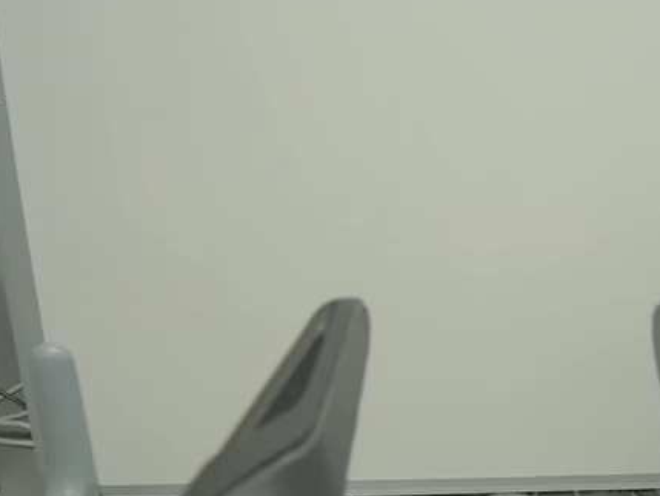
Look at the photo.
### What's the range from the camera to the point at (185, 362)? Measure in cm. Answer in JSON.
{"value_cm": 81.2}

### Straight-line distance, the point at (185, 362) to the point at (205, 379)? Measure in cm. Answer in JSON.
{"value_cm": 2.6}

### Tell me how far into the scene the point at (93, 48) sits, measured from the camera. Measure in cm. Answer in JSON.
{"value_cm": 71.3}

